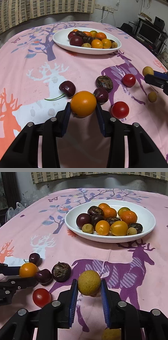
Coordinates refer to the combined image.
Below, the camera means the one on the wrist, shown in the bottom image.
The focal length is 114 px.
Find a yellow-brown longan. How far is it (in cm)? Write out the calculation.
Position in the image: (89, 282)
Endpoints: (87, 295), (91, 269)
Apparent size = sqrt((91 - 87)^2 + (295 - 269)^2) = 26 px
Physical size: about 2.7 cm
Depth = focal length * physical size / apparent size = 114 * 2.7 / 26 = 11.8 cm
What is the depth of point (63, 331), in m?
0.13
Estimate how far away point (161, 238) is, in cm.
24.9
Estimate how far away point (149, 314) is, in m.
0.06
